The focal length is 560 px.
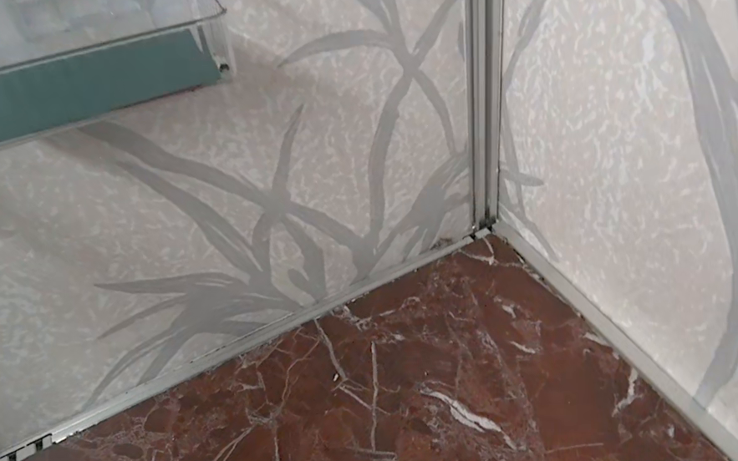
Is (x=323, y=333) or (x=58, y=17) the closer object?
(x=58, y=17)

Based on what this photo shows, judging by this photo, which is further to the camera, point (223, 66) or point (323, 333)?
point (323, 333)

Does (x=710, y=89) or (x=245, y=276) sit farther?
(x=245, y=276)

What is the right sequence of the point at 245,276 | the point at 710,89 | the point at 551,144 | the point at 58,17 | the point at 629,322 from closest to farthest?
the point at 710,89 < the point at 58,17 < the point at 629,322 < the point at 551,144 < the point at 245,276

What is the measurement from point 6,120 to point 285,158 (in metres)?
0.290

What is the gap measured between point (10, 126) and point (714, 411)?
69.0 centimetres

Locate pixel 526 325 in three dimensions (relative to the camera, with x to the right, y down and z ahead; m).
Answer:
(0.193, 0.111, 0.668)

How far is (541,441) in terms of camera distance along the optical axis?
1.808ft

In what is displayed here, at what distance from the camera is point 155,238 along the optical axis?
2.218ft

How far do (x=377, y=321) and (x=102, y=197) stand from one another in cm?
33.1

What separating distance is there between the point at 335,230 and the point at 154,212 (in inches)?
8.98

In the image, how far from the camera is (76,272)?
0.654m

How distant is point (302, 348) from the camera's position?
0.696m

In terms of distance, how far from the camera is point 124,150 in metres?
0.618

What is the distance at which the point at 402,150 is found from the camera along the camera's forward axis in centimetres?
76.2

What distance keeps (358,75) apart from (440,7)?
4.66 inches

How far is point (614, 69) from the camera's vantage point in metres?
0.556

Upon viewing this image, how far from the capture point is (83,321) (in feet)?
2.247

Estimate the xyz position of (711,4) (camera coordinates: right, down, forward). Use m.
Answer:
(0.265, -0.160, 0.447)

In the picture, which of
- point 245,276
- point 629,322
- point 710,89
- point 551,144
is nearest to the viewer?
point 710,89

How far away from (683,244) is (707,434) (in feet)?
0.616

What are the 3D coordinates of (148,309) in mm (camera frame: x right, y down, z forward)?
(-271, 97, 715)

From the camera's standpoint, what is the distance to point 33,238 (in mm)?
619
